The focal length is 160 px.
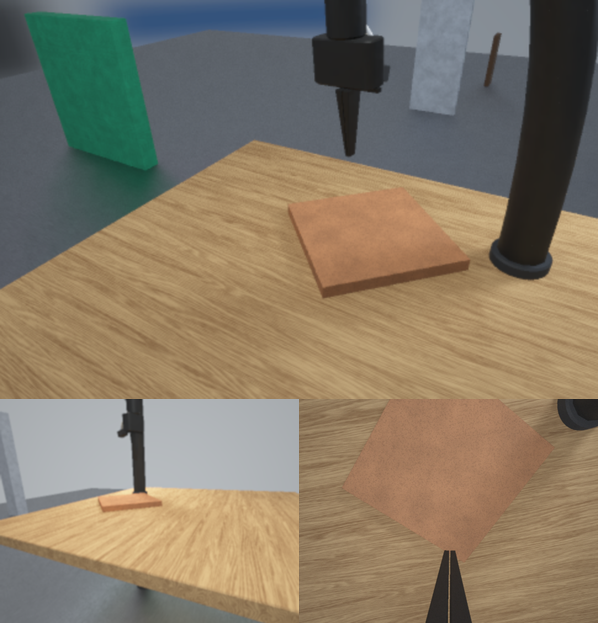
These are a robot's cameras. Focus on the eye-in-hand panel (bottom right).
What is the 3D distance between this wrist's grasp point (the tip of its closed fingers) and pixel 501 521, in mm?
216

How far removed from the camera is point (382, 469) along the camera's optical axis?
0.24 m

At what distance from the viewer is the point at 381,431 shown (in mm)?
230

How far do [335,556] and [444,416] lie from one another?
0.31 m

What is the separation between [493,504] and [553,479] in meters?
0.12

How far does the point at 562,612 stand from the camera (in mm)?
351

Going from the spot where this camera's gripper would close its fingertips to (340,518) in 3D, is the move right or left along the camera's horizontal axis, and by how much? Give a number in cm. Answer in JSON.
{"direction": "left", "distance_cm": 19.4}

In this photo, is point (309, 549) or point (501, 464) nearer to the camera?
point (501, 464)

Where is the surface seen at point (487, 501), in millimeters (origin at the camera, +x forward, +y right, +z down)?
(261, 64, -16)

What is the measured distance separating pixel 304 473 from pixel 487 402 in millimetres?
311

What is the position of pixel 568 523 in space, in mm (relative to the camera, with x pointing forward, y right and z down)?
(301, 228, 24)

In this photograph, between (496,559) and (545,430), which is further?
(496,559)

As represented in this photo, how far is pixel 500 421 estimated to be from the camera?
233mm

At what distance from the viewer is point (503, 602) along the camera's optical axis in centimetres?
33.9

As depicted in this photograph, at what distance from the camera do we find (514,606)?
0.34 m

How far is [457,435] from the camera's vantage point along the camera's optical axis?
0.23m

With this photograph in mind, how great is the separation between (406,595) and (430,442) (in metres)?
0.30

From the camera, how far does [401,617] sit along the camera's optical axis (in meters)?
0.34

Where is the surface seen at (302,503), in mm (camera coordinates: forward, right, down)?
(274, -253, -13)

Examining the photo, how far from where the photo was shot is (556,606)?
1.139 feet

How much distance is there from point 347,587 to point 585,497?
48.8 cm

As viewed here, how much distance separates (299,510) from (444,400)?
0.30 meters

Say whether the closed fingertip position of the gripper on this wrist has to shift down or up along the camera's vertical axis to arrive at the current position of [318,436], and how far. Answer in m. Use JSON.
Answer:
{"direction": "up", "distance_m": 0.149}

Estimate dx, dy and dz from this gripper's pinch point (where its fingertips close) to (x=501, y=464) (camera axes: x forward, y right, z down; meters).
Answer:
(0.144, 0.083, -0.104)
